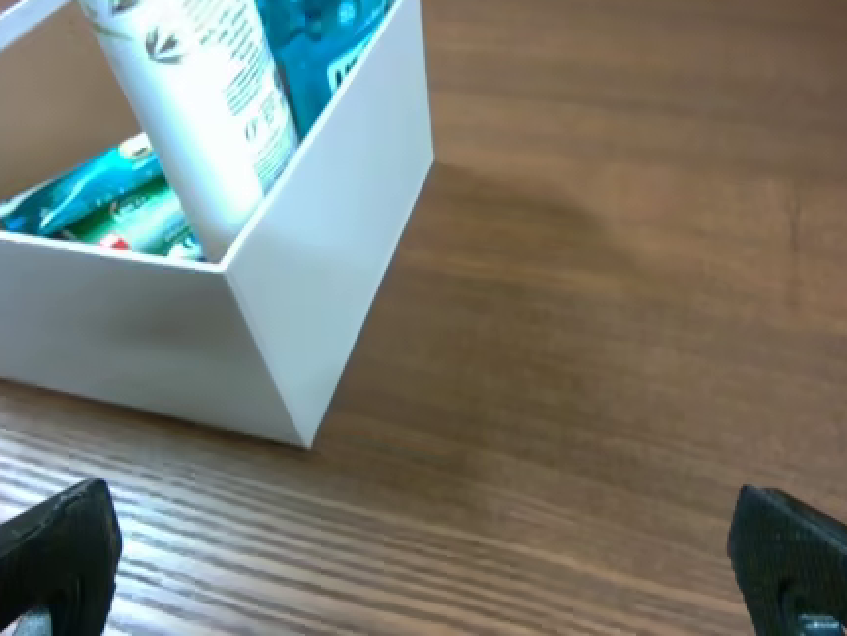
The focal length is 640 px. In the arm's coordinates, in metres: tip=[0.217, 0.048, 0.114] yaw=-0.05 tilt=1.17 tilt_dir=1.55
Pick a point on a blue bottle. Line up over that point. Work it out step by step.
Blue bottle: pixel (318, 6)
Where the gripper would land: below the picture
Gap right in the picture: about -0.046 m
Gap up in the picture: about 0.187 m
Picture right, in the arm's axes = (cos(yaw), sin(yaw)) = (cos(-0.05), sin(-0.05)) = (0.999, -0.050)
Picture up, in the arm's axes = (-sin(yaw), cos(yaw)) = (0.050, 0.999)
Move = gap right * picture right + gap up * picture up = -0.046 * (0.999, -0.050) + 0.187 * (0.050, 0.999) = (-0.037, 0.189) m
Goal = tip + move = (0.217, 0.048) + (-0.037, 0.189) = (0.180, 0.237) m
Length of the move = sqrt((-0.037)^2 + 0.189^2) = 0.193 m
Lined up before the move (within 0.02 m)? 0.193 >= 0.02, so no
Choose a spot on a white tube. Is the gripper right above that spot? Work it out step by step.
White tube: pixel (182, 46)
Where the gripper would land: below the picture
Gap right in the picture: about -0.070 m
Gap up in the picture: about 0.122 m
Picture right, in the arm's axes = (cos(yaw), sin(yaw)) = (cos(-0.05), sin(-0.05)) = (0.999, -0.050)
Picture up, in the arm's axes = (-sin(yaw), cos(yaw)) = (0.050, 0.999)
Move = gap right * picture right + gap up * picture up = -0.070 * (0.999, -0.050) + 0.122 * (0.050, 0.999) = (-0.064, 0.125) m
Goal = tip + move = (0.217, 0.048) + (-0.064, 0.125) = (0.153, 0.173) m
Length of the move = sqrt((-0.064)^2 + 0.125^2) = 0.140 m
Lined up (within 0.02 m)? 0.140 >= 0.02, so no
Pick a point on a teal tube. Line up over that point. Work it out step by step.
Teal tube: pixel (113, 193)
Where the gripper would land: below the picture
Gap right in the picture: about -0.161 m
Gap up in the picture: about 0.189 m
Picture right, in the arm's axes = (cos(yaw), sin(yaw)) = (cos(-0.05), sin(-0.05)) = (0.999, -0.050)
Picture up, in the arm's axes = (-sin(yaw), cos(yaw)) = (0.050, 0.999)
Move = gap right * picture right + gap up * picture up = -0.161 * (0.999, -0.050) + 0.189 * (0.050, 0.999) = (-0.151, 0.197) m
Goal = tip + move = (0.217, 0.048) + (-0.151, 0.197) = (0.066, 0.245) m
Length of the move = sqrt((-0.151)^2 + 0.197^2) = 0.248 m
Lined up before the move (within 0.02 m)? 0.248 >= 0.02, so no
